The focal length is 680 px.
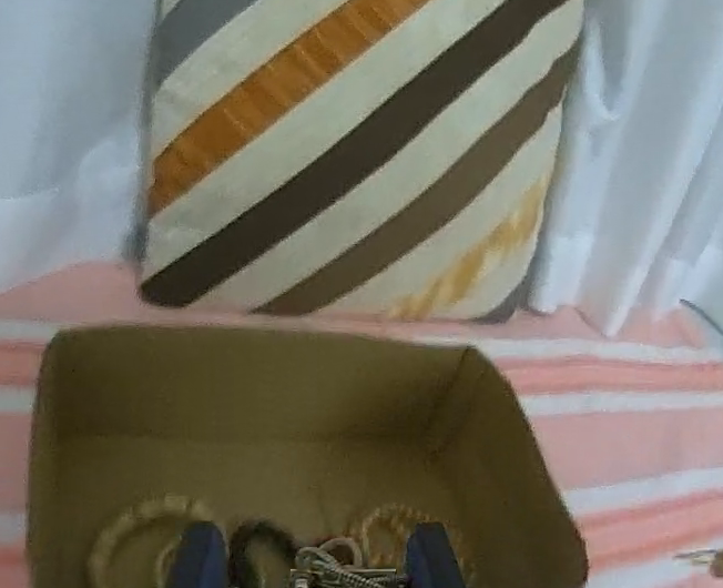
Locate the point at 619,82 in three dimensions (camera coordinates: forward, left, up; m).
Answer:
(0.638, -0.261, 0.217)

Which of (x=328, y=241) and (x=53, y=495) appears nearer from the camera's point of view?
(x=53, y=495)

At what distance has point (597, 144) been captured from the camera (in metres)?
0.67

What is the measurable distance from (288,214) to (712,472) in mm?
477

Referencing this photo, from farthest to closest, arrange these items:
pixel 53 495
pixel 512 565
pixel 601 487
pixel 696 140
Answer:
pixel 696 140 > pixel 601 487 > pixel 512 565 > pixel 53 495

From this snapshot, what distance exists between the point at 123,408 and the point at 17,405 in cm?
9.0

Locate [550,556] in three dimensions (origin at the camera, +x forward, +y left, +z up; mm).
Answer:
(380, -116, -155)

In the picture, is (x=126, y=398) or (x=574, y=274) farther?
(x=574, y=274)

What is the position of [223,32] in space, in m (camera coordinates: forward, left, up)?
(0.492, 0.102, 0.202)

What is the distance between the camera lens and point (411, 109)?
55.3 cm

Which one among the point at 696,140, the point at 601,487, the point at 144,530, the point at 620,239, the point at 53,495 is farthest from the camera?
the point at 620,239

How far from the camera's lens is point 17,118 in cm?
46.3

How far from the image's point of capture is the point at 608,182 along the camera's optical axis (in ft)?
2.32

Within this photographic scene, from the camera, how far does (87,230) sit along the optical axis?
1.876 feet

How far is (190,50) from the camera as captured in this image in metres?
0.50

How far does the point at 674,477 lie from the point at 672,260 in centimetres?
31.8

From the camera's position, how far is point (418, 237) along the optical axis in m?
0.60

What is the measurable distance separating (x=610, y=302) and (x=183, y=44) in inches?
20.94

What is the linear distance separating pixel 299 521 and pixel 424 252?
28.0cm

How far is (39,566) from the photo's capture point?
0.26m

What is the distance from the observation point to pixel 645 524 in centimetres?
51.7

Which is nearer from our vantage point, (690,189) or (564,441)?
(564,441)

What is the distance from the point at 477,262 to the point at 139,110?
335mm
